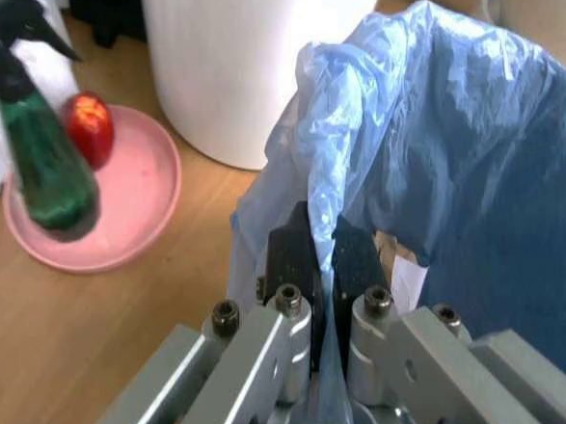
Q: Guess how far the pink dish near 126,209 is from the lens. In centimetres, please. Digits only.
A: 43.0
Q: Can you tell how far the point at 8,84 is from the camera? In centimetres, please. Digits only.
A: 28.0
Q: When you look at this photo, can you tell me which of the two, the point at 68,246 or the green spray bottle near 36,156, is positioned farther away from the camera that took it?
A: point at 68,246
Q: How far into the scene is the point at 77,347, counting from the camera? In centimetres, please. Digits only.
A: 35.8
Q: Could you estimate how far the point at 235,380 is from the camera? In centimetres, please. Digits only.
A: 6.7
Q: Can you tell how far the point at 396,55 is from the camera? In centimetres, please. Digits only.
A: 13.8
